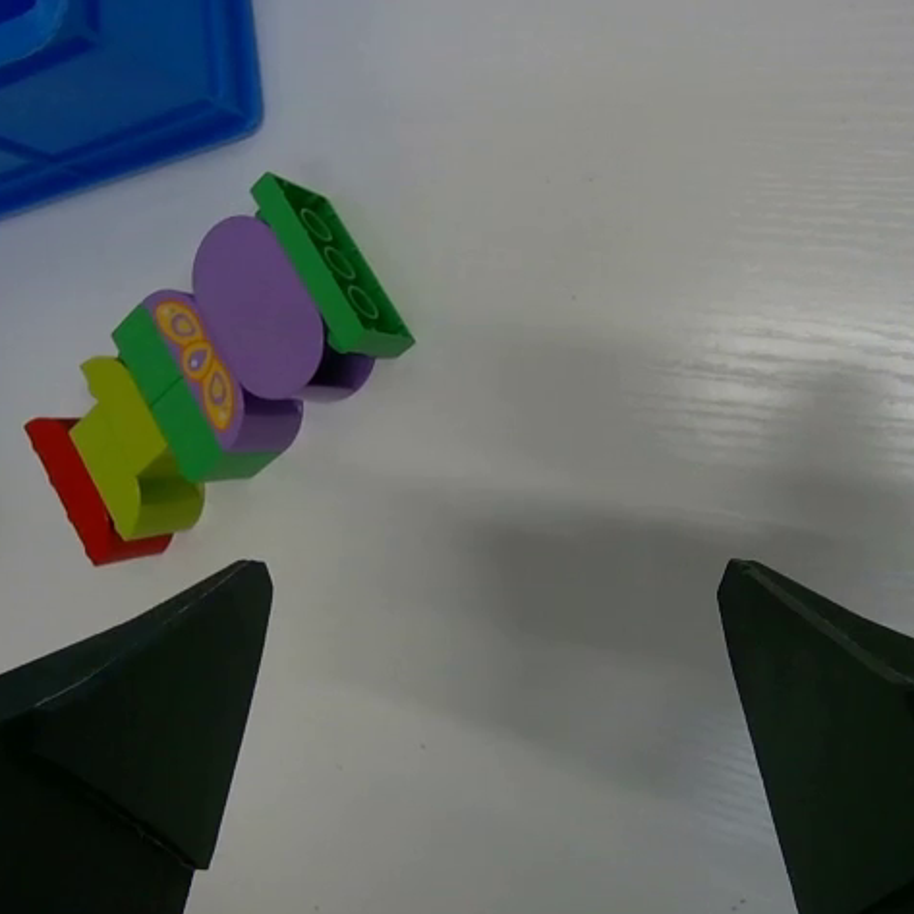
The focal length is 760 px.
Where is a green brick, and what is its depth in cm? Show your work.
Location: (362, 317)
Endpoints: (272, 175), (380, 356)
Span in the image = √((380 - 272)² + (356 - 175)²) = 211 px
Physical span ≈ 6.6 cm
Distance from the camera = focal length · physical span / span in the image = 760 · 6.6 / 211 = 23.8 cm
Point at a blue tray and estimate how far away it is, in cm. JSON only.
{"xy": [14, 105], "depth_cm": 24.1}
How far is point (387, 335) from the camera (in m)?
0.239
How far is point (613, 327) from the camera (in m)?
0.231
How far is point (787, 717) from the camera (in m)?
0.117
